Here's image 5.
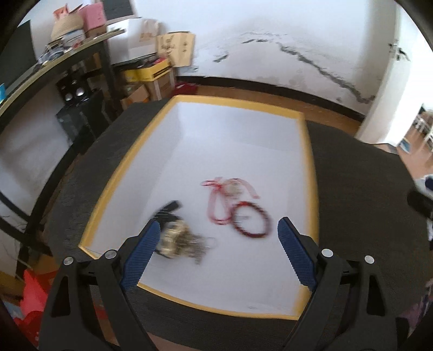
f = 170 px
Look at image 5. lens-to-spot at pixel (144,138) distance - 9.1 inches
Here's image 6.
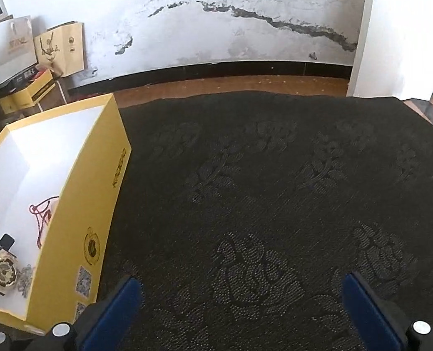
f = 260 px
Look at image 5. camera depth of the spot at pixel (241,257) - 8.8 inches
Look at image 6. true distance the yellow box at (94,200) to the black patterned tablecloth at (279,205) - 8.8 inches
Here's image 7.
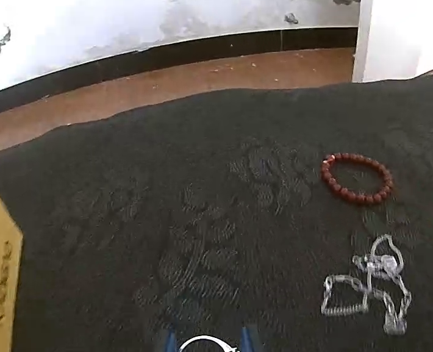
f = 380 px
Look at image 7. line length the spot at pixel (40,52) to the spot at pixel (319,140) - 54.5 inches
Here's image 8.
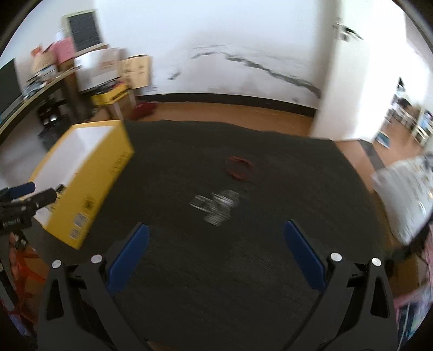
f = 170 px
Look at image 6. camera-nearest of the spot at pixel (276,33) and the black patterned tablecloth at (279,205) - the black patterned tablecloth at (279,205)
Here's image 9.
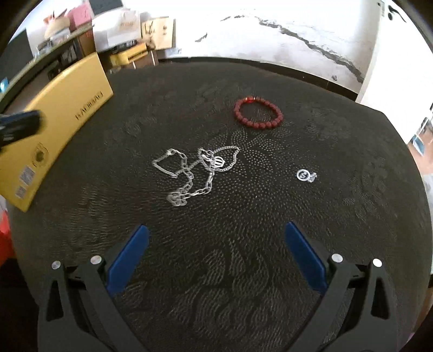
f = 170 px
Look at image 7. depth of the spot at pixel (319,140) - 14.4 inches
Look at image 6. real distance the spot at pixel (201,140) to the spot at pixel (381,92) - 53.5 inches
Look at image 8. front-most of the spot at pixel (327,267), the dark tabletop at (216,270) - the spot at pixel (327,267)
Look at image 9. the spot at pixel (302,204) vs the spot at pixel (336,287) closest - the spot at pixel (336,287)
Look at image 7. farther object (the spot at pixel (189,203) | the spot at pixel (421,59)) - the spot at pixel (421,59)
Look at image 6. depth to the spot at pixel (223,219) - 11.9 inches
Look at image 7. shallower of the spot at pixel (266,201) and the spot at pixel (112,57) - the spot at pixel (266,201)
